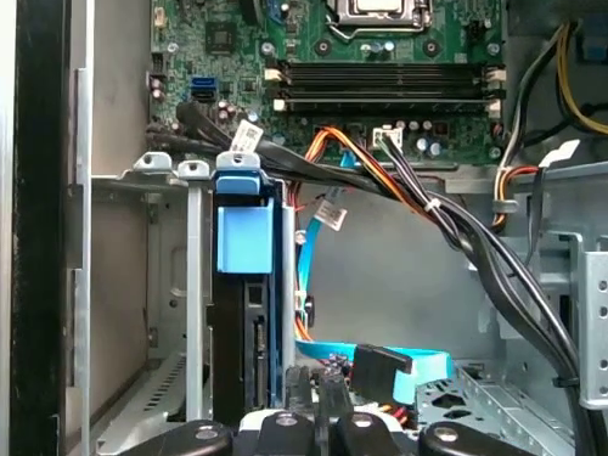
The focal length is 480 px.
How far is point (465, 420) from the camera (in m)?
0.270
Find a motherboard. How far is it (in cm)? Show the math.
Position in the image: (305, 16)
Endpoints: (152, 32), (502, 32)
Size in pixels = 502 - 152 = 350 px
True size ~ 24.4 cm
Distance from the camera = focal length * true size / size in pixels = 480 * 24.4 / 350 = 33.5 cm
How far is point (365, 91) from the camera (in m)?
0.327
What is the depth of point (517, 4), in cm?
33.0
